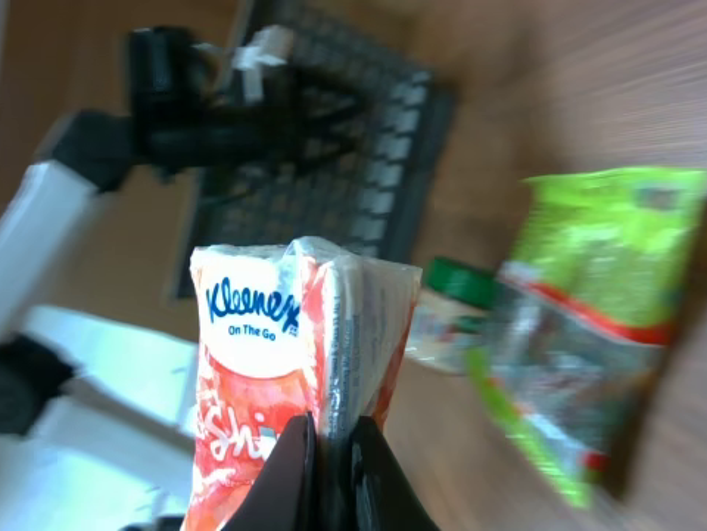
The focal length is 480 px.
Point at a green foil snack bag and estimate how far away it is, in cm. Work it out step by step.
Pixel: (561, 369)
Edge pixels: (531, 458), (630, 168)
Size in pixels = √((630 - 531)² + (458 - 168)²) = 306 px
Physical size ≈ 17.7 cm
Distance = focal length · physical size / size in pixels = 480 · 17.7 / 306 = 27.8 cm
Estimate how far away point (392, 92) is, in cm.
60.5
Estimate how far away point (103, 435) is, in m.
0.454
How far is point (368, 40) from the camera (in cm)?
58.8
